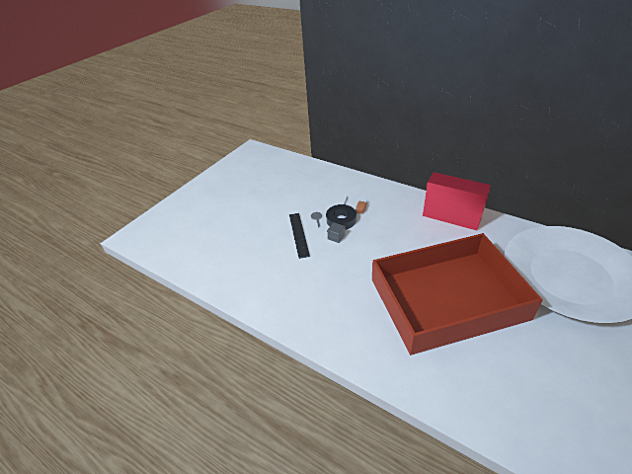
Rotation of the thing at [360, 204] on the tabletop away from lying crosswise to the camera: 70°
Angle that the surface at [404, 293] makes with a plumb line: 90°
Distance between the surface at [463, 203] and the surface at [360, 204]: 21.7 cm
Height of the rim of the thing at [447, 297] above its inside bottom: 4.9 cm
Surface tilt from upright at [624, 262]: 69°
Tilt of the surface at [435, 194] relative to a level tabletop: 90°
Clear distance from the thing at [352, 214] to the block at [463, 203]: 14.5 cm
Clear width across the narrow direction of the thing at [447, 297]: 15.9 cm
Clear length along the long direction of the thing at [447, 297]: 21.3 cm
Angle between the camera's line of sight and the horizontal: 42°
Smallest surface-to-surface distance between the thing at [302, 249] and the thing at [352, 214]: 5.4 cm
